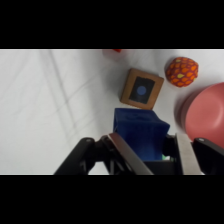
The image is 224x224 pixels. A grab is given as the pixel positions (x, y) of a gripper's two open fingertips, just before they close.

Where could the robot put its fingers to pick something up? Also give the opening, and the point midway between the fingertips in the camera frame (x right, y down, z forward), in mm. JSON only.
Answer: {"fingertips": [[168, 86], [192, 57]], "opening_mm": 87, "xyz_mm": [174, -105, 310]}

